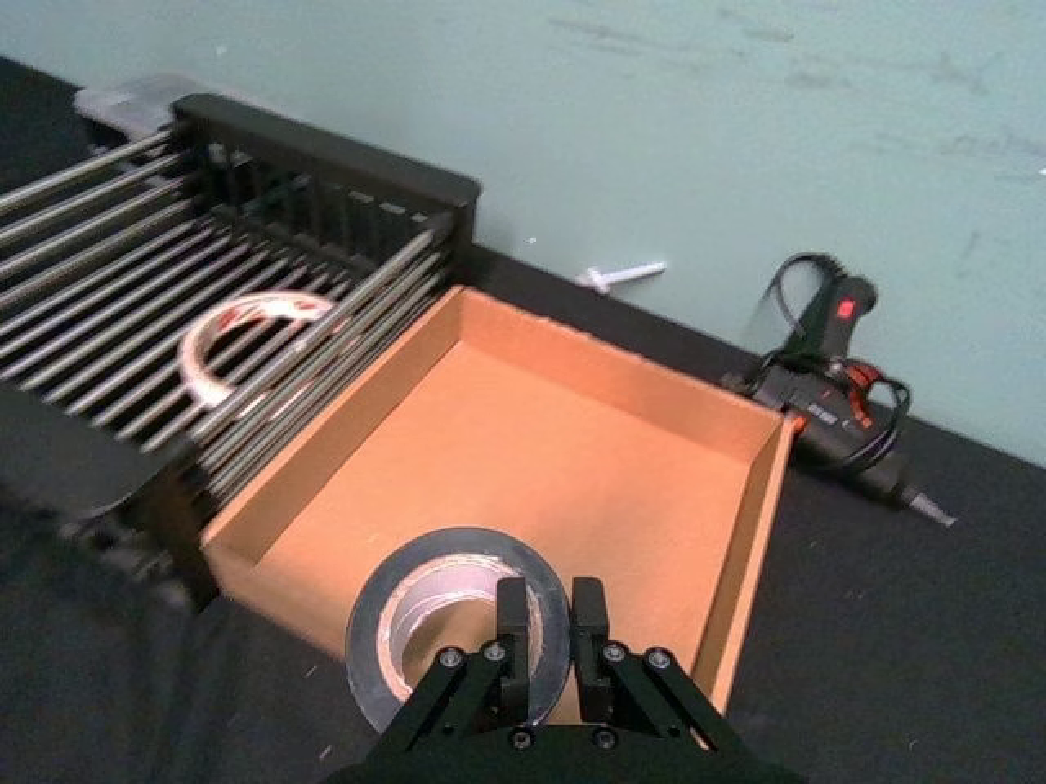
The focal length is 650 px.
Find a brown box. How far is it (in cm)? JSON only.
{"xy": [502, 420], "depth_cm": 36.1}
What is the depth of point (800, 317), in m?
0.41
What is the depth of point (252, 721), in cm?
23.7
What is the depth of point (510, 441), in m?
0.35
